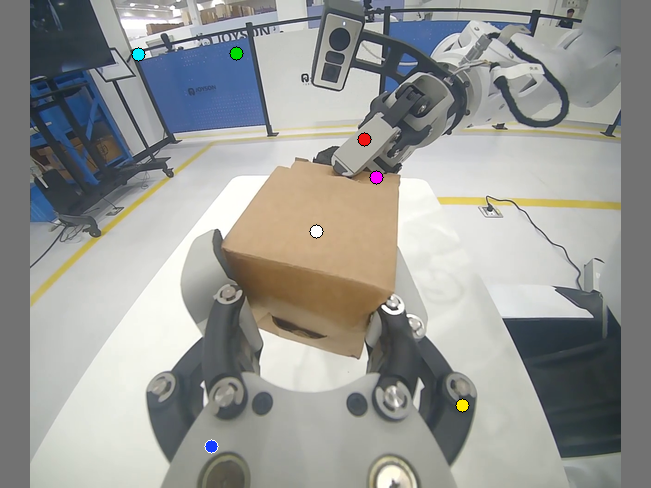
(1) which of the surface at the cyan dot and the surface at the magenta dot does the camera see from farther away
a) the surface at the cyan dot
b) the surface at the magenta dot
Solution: a
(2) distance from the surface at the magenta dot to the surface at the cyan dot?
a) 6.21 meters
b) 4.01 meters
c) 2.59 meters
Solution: b
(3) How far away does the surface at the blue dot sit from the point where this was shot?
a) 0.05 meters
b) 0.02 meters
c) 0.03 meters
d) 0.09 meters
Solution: a
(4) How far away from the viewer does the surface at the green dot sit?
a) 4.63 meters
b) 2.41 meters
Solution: b
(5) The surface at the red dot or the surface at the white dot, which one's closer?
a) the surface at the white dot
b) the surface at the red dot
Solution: a
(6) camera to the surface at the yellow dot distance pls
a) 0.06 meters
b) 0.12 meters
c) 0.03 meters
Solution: a
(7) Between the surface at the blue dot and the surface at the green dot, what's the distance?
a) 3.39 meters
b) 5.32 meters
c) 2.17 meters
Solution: a
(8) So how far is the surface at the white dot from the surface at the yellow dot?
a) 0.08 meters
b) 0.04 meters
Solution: a
